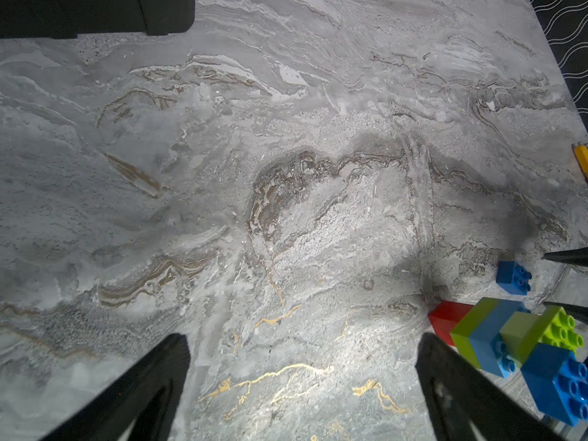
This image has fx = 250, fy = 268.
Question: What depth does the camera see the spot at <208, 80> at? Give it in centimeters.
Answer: about 24.2 cm

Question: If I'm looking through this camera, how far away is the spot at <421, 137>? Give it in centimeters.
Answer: about 32.9 cm

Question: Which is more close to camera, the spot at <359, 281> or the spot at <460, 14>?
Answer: the spot at <359, 281>

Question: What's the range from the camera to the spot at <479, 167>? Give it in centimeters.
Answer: about 36.0 cm

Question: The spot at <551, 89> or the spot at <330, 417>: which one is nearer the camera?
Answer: the spot at <330, 417>

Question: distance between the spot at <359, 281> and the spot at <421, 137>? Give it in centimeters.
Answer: about 21.0 cm

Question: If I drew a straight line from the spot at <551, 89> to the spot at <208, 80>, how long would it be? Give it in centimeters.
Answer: about 67.2 cm

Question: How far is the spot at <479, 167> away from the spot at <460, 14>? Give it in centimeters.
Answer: about 27.1 cm

